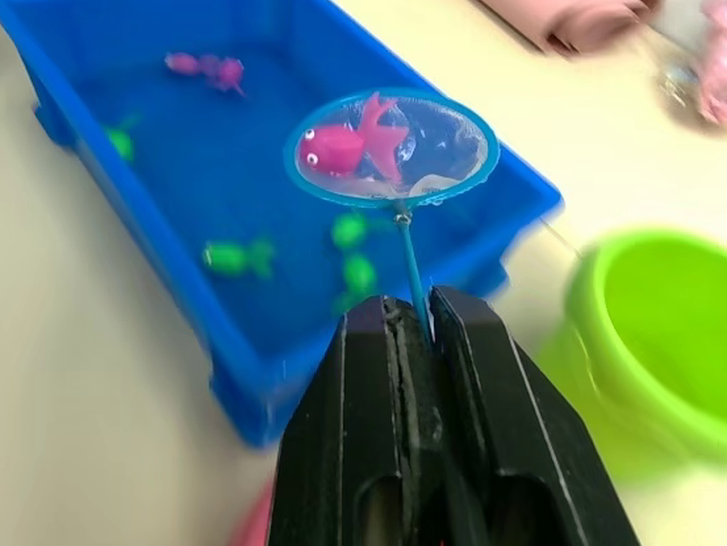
Query: Along the viewing direction, how far away is pixel 529,213?
Result: 24.9 centimetres
Query: Along the viewing direction, how far away is pixel 368,370?
Result: 6.6 centimetres
Query: Along the viewing direction, how far away is pixel 673,408?
Result: 18.7 centimetres
Query: Along the viewing direction, how far away is pixel 593,29?
Result: 55.0 centimetres
Query: Along the viewing direction, how far away is pixel 255,422?
Result: 25.1 centimetres
Query: Along the viewing direction, how far away is pixel 577,445?
Result: 6.0 centimetres
Query: What's the range from the camera to pixel 222,438?
Result: 25.5 centimetres
